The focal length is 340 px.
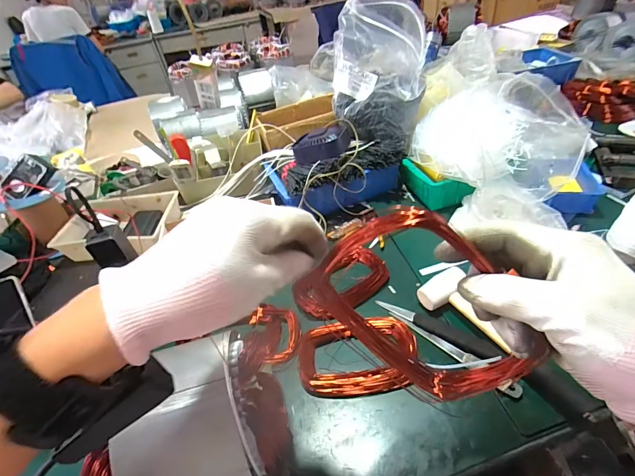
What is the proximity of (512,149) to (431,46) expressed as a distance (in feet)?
1.853

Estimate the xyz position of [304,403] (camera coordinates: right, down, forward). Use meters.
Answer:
(-0.018, 0.237, 0.479)

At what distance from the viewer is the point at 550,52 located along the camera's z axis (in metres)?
1.310

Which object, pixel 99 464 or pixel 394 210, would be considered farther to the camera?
pixel 394 210

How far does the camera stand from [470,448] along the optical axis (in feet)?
1.348

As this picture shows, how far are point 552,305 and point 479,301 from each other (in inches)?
1.50

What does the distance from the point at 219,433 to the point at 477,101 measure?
0.794m

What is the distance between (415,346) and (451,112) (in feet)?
1.836

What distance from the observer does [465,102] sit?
762mm

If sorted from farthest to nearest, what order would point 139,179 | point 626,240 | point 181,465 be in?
1. point 139,179
2. point 626,240
3. point 181,465

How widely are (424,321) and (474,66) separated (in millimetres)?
761

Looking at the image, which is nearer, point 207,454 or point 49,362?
point 49,362

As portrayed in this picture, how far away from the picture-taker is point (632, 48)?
4.290 feet

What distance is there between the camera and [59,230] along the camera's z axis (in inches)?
31.35

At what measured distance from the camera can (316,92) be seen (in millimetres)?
1405

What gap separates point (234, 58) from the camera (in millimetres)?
1431

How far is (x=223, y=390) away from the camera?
28.8 cm

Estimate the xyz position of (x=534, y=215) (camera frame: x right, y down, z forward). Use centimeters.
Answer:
(42.2, -4.4, 64.1)

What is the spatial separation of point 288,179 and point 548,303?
2.122 feet

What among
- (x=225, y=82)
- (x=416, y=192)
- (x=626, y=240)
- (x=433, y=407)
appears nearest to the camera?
(x=433, y=407)

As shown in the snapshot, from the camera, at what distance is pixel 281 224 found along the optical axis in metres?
0.227

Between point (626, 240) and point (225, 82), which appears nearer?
point (626, 240)

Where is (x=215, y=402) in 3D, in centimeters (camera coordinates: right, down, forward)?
(-8.6, 13.9, 28.5)
